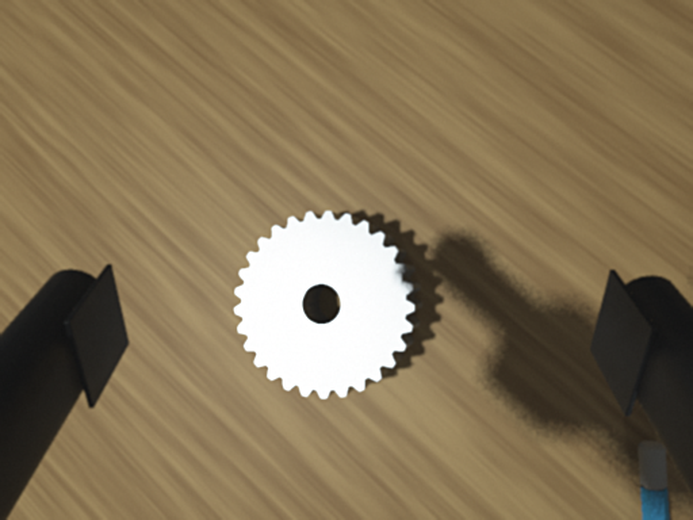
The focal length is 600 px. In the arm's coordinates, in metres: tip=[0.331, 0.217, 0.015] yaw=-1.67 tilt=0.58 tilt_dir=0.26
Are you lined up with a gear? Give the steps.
Gear: at (299, 317)
Going straight down, the gripper lands at: (432, 291)
Offset right in the picture ≈ -0.039 m
Offset up in the picture ≈ -0.008 m
Picture right, in the arm's axes = (cos(yaw), sin(yaw)) = (cos(-1.67), sin(-1.67)) = (-0.099, -0.995)
Picture up, in the arm's axes = (-sin(yaw), cos(yaw)) = (0.995, -0.099)
Move = offset right · picture right + offset up · picture up = -0.039 · (-0.099, -0.995) + (-0.008) · (0.995, -0.099) = (-0.004, 0.040) m
Goal = tip + move = (0.331, 0.217) + (-0.004, 0.040) = (0.327, 0.257) m
Distance to move = √((-0.004)² + 0.040²) = 0.040 m
Lined up (within 0.02 m)? 0.040 ≥ 0.02, so no
